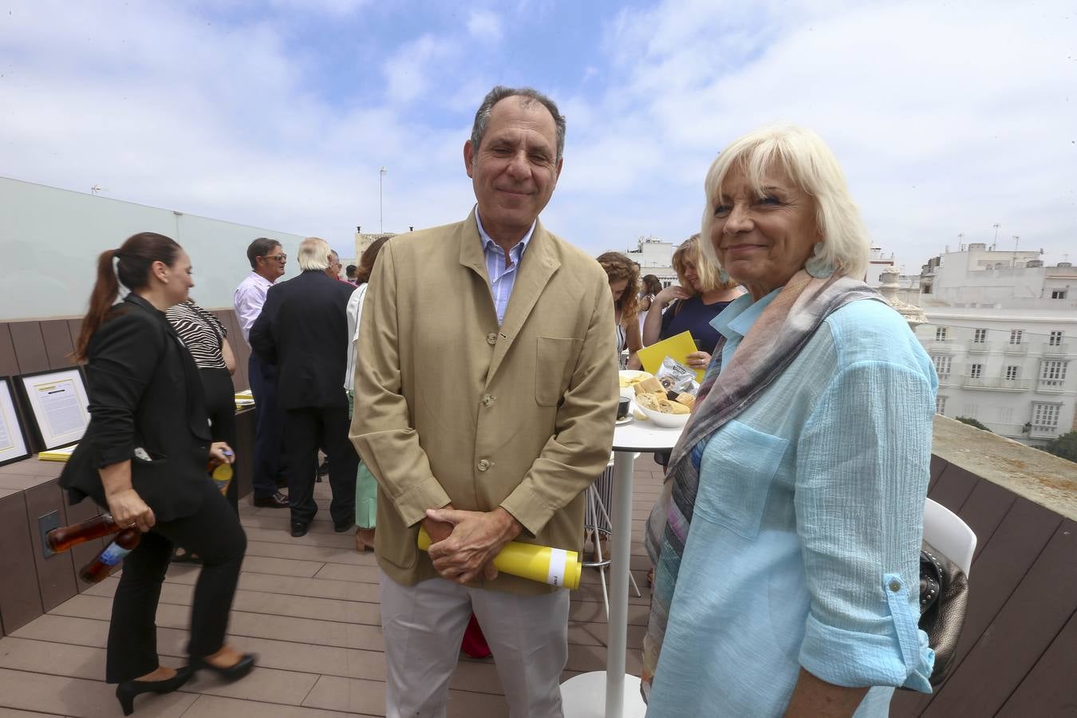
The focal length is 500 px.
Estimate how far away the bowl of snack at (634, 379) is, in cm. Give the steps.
Endpoints: (618, 377), (652, 377)
True span ≈ 14.4 cm
Apparent span = 652 - 618 = 34 px
Depth = focal length × true span / apparent span = 500 × 14.4 / 34 = 211.8 cm
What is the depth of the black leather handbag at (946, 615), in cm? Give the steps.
Endpoints: (937, 550), (935, 686)
True span ≈ 22.2 cm
Apparent span = √((937 - 935)² + (686 - 550)²) = 136 px
Depth = focal length × true span / apparent span = 500 × 22.2 / 136 = 81.6 cm
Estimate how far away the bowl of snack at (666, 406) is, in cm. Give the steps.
Endpoints: (634, 387), (689, 415)
True span ≈ 21.1 cm
Apparent span = √((689 - 634)² + (415 - 387)²) = 62 px
Depth = focal length × true span / apparent span = 500 × 21.1 / 62 = 170.2 cm
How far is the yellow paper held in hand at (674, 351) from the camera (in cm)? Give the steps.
Endpoints: (644, 370), (704, 370)
True span ≈ 24.0 cm
Apparent span = 704 - 644 = 60 px
Depth = focal length × true span / apparent span = 500 × 24.0 / 60 = 200.0 cm
